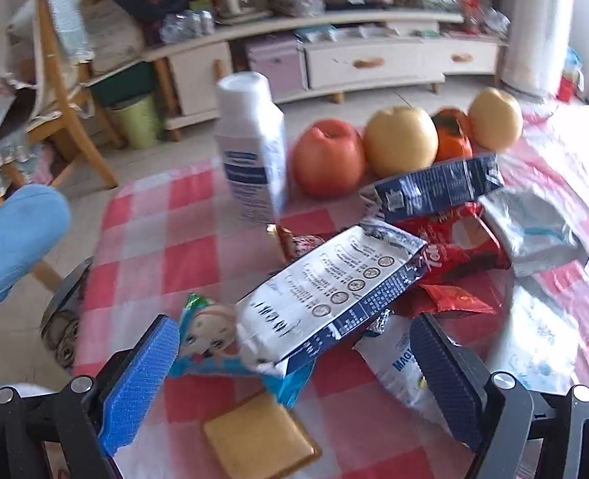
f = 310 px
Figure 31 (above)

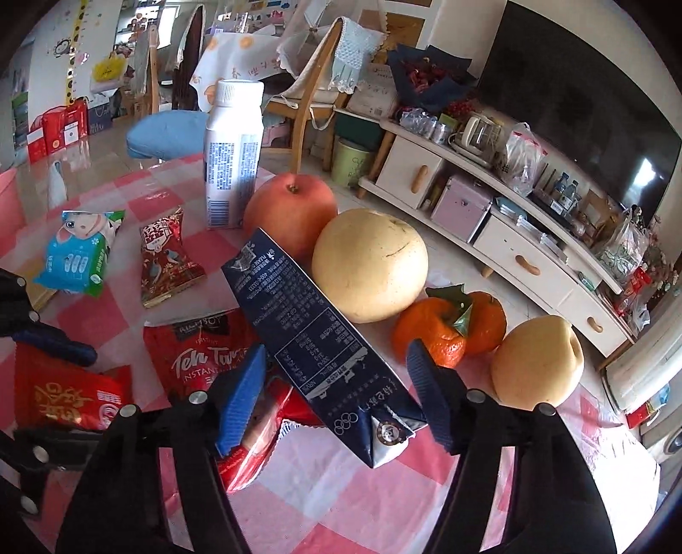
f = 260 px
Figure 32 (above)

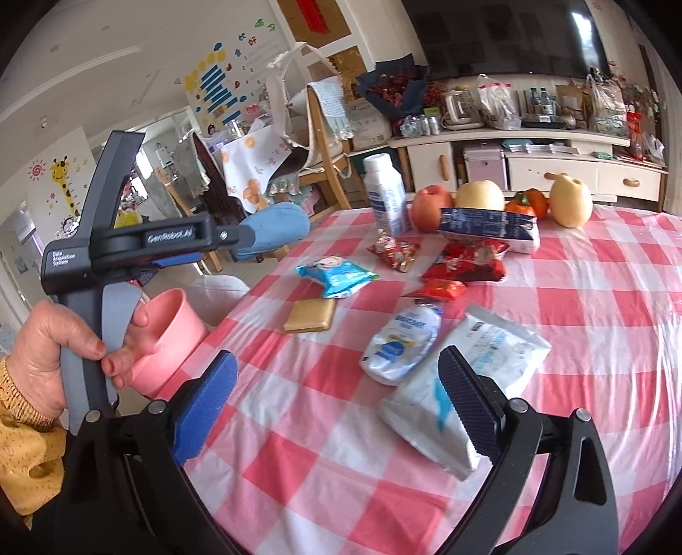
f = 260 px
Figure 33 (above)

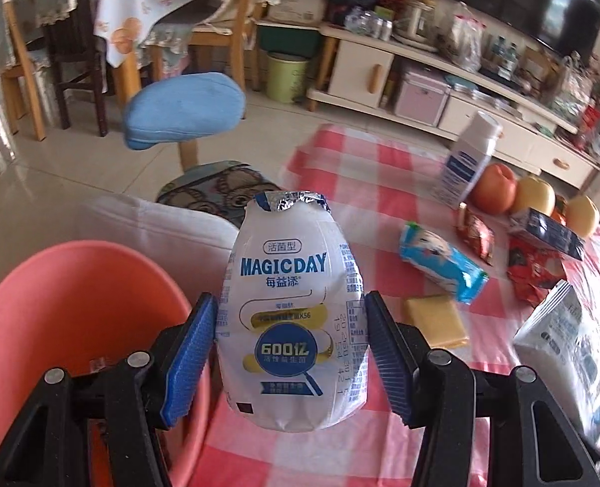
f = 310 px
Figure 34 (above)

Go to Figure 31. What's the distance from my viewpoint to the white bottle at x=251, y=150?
Close to 235 mm.
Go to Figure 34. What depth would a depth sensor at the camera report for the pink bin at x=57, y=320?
219 mm.
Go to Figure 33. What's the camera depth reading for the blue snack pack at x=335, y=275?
The camera is 325 mm from the blue snack pack at x=335, y=275.
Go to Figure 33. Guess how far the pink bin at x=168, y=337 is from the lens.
About 320 mm from the camera.
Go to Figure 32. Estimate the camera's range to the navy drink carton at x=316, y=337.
Roughly 111 mm from the viewpoint.
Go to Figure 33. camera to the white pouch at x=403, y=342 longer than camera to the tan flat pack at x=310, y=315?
No.
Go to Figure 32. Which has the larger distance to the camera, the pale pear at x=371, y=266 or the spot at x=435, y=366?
The pale pear at x=371, y=266 is the farther one.
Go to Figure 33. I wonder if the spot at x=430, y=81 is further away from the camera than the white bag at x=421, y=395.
Yes.
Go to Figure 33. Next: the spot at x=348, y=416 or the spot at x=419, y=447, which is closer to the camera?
The spot at x=419, y=447 is closest.
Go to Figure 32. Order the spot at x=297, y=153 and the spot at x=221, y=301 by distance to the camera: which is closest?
Going with the spot at x=221, y=301.
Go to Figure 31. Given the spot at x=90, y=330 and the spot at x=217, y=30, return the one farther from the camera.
The spot at x=217, y=30 is further away.
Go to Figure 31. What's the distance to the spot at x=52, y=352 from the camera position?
Maybe 421 mm.
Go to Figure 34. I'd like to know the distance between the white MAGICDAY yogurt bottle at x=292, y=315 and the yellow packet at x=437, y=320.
About 212 mm.
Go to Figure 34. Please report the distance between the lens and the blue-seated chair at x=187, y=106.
Roughly 517 mm from the viewpoint.
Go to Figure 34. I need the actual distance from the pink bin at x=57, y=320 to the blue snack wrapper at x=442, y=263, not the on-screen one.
Straight line: 377 mm.
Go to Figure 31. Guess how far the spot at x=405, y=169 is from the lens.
Looks like 293 mm.
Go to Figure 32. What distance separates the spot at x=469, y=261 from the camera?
Around 1178 mm.
